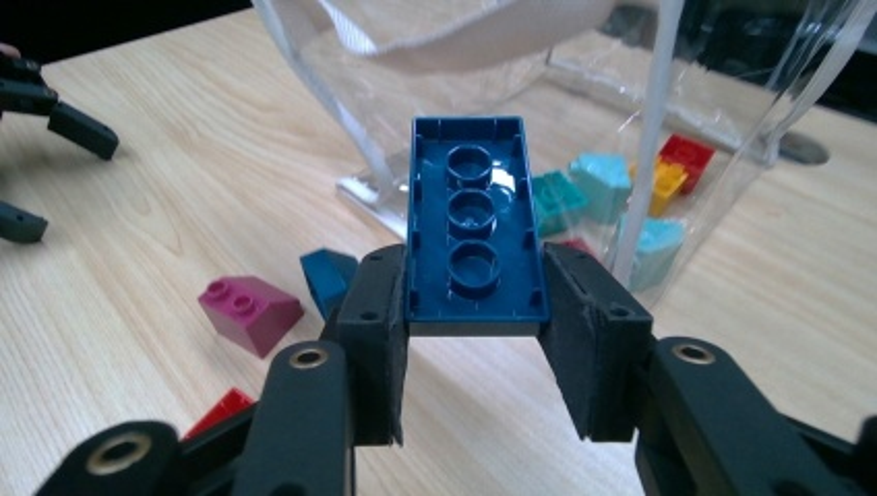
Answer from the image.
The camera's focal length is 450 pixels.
What width must the gripper clear to close on the magenta brick at x=251, y=311, in cm?
=> 4.1 centimeters.
